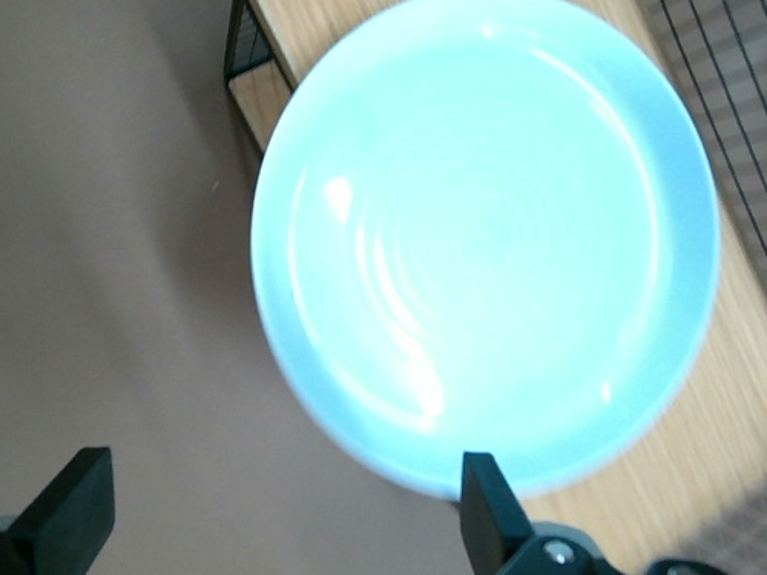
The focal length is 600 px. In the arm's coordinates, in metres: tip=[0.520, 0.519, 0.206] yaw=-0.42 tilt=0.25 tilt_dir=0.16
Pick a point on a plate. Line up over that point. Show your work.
Plate: at (482, 235)
Spot straight below the gripper: (240, 353)
Error right in the image ≈ 0.078 m
Error up in the image ≈ 0.066 m
Image right, in the arm's axes = (cos(yaw), sin(yaw)) = (cos(-0.42), sin(-0.42)) = (0.913, -0.408)
Image up, in the arm's axes = (-sin(yaw), cos(yaw)) = (0.408, 0.913)
Move = error right * image right + error up * image up = 0.078 * (0.913, -0.408) + 0.066 * (0.408, 0.913) = (0.098, 0.028) m
Goal = tip + move = (0.520, 0.519) + (0.098, 0.028) = (0.618, 0.547) m
Length of the move = sqrt(0.098^2 + 0.028^2) = 0.102 m
Lined up before the move (within 0.02 m)? 0.102 >= 0.02, so no
